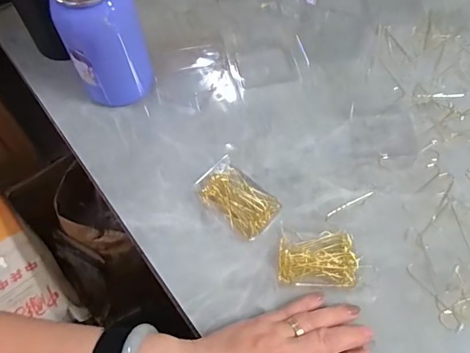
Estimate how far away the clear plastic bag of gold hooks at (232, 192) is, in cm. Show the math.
Edge pixels: (206, 171), (267, 226)
Real size ≈ 7.8 cm
Size in the image = √((267 − 206)² + (226 − 171)²) = 82 px
Focal length ≈ 420 px
Depth = focal length × real size ÷ size in the image = 420 × 7.8 ÷ 82 = 40.0 cm
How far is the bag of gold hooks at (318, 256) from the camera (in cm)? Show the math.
Edge pixels: (277, 259), (358, 259)
Real size ≈ 7.1 cm
Size in the image = 358 − 277 = 81 px
Depth = focal length × real size ÷ size in the image = 420 × 7.1 ÷ 81 = 36.8 cm
